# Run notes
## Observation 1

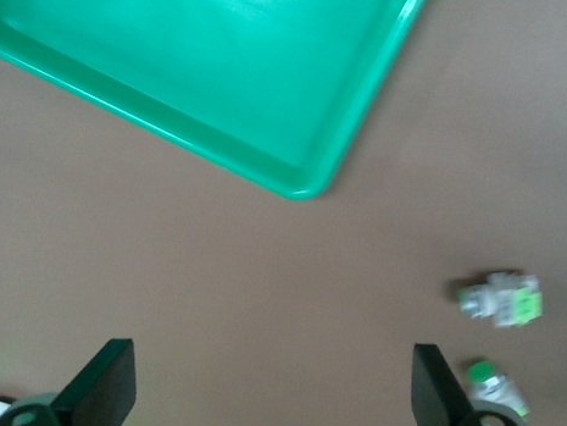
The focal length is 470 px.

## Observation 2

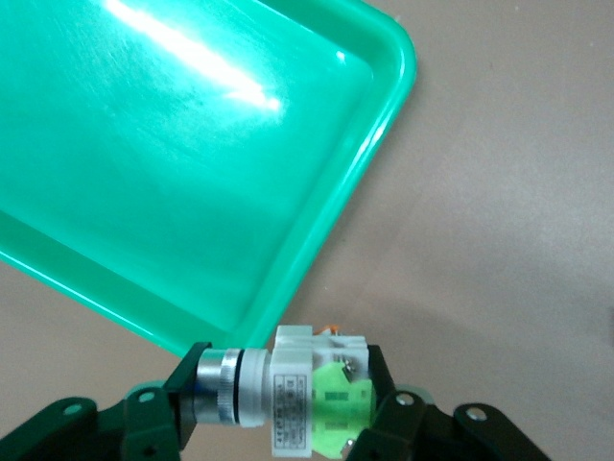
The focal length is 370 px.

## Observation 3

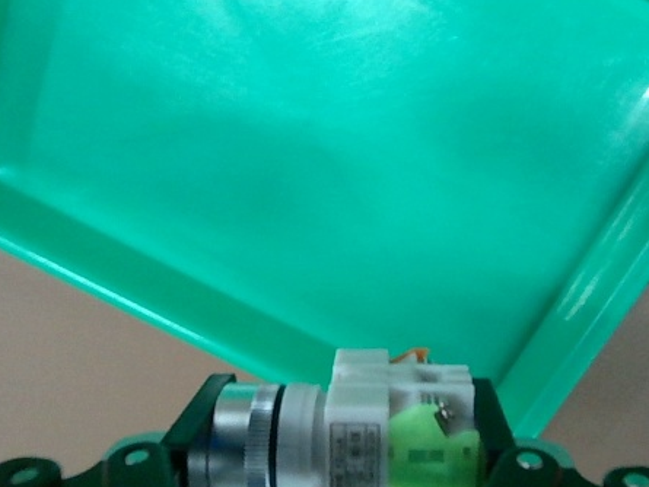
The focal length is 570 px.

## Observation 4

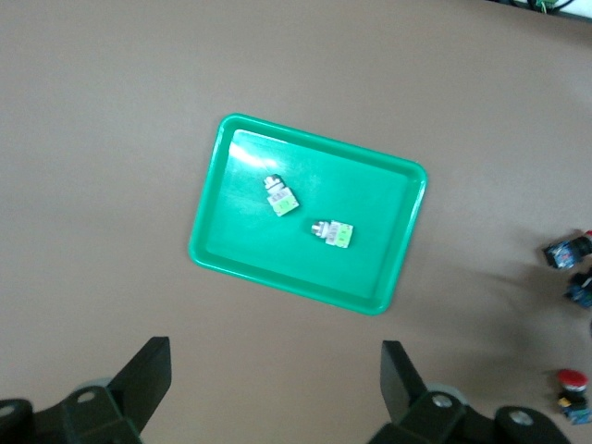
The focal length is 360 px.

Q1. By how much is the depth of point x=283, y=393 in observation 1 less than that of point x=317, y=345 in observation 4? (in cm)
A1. 9.0 centimeters

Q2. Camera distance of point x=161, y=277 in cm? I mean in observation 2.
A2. 27.5 centimeters

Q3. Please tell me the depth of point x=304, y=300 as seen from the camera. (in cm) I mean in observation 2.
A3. 27.0 centimeters

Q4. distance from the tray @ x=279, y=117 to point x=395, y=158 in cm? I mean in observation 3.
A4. 5.8 centimeters

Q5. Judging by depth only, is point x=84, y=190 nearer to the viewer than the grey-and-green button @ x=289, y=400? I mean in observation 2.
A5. No

